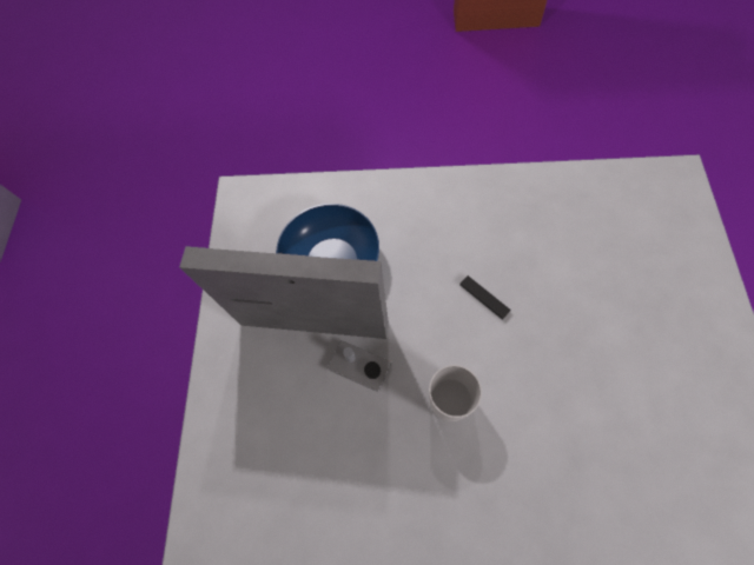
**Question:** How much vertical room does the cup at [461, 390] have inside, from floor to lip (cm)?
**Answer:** 5.9

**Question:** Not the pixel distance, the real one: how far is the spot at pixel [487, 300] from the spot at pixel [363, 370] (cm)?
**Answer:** 18.5

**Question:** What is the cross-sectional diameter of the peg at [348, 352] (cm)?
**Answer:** 1.2

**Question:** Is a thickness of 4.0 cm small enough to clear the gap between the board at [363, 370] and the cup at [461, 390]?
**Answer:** yes

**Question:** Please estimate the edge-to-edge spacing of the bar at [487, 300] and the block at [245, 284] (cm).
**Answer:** 10.9

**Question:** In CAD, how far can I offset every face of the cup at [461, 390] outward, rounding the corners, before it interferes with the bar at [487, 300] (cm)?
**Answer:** 10.0

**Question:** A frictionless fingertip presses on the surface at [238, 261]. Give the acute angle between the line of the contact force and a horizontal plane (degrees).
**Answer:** 90

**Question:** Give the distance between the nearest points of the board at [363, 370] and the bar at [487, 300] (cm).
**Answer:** 14.1

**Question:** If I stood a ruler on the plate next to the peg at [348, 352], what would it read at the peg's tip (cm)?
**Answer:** 2.8

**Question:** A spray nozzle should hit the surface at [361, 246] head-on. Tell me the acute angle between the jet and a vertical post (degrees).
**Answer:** 31

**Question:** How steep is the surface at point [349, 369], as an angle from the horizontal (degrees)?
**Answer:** 1

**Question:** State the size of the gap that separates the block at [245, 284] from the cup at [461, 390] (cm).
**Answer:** 8.3

